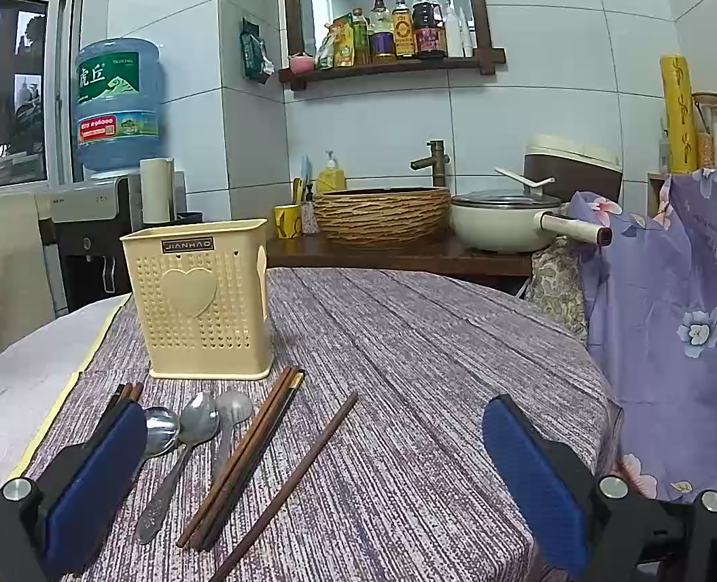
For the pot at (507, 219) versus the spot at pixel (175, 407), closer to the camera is the spot at pixel (175, 407).
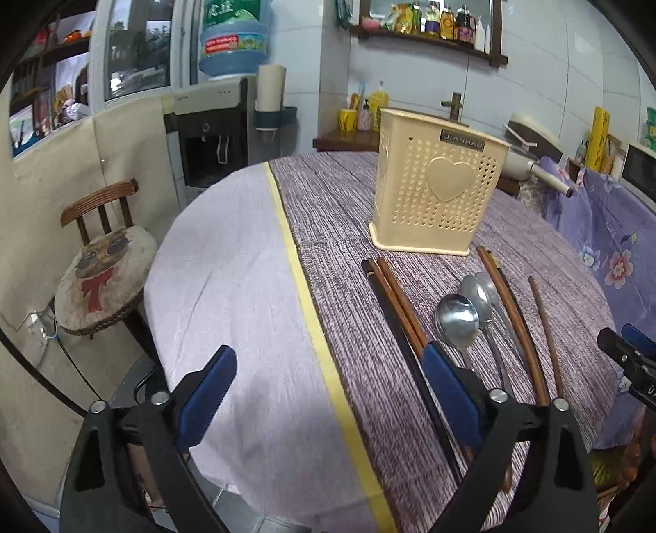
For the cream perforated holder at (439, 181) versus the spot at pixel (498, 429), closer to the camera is the spot at pixel (498, 429).
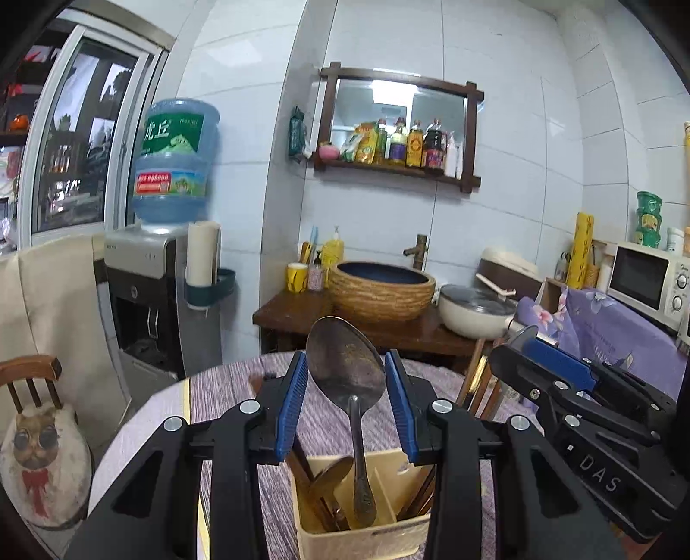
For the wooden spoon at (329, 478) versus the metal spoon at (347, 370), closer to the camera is the metal spoon.
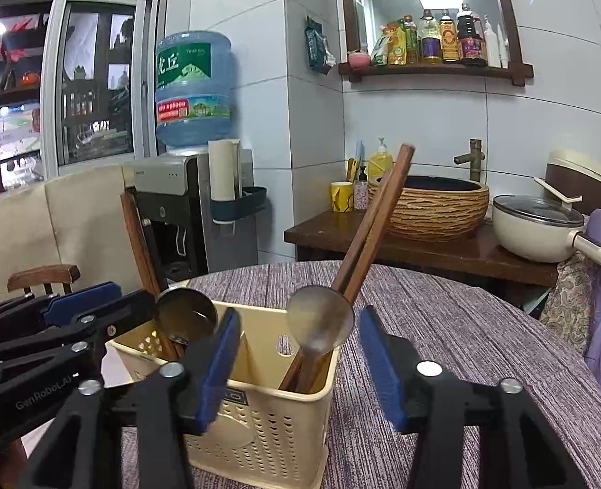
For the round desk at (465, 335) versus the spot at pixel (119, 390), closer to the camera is the spot at pixel (119, 390).
